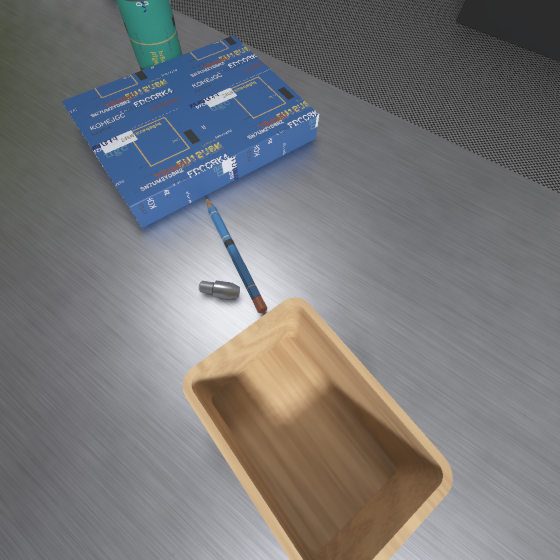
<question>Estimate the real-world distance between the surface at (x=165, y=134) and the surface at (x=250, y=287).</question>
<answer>0.184m</answer>
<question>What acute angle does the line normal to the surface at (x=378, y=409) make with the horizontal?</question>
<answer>0°</answer>
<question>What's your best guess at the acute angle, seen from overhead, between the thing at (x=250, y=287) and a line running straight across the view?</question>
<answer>64°</answer>
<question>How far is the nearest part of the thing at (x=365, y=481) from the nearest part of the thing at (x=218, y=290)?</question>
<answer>0.049m</answer>
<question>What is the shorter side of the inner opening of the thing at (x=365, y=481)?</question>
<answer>0.083m</answer>
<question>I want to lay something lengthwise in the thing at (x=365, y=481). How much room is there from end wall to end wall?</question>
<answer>0.126m</answer>
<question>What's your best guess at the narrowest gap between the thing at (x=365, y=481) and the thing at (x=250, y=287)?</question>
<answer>0.025m</answer>
